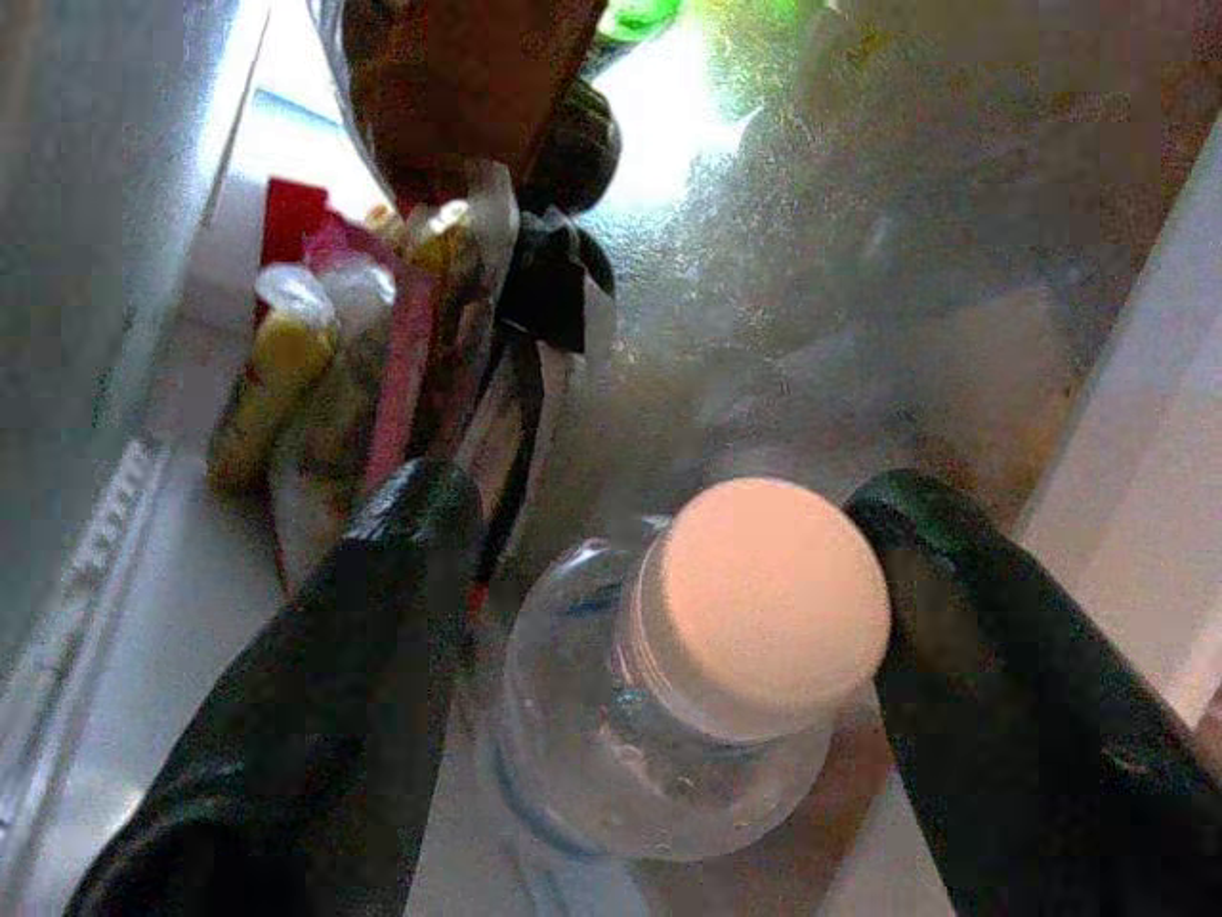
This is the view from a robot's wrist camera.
[request] Edge to edge, how wide is the white cap?
1) 12 mm
2) 25 mm
[reply] 2
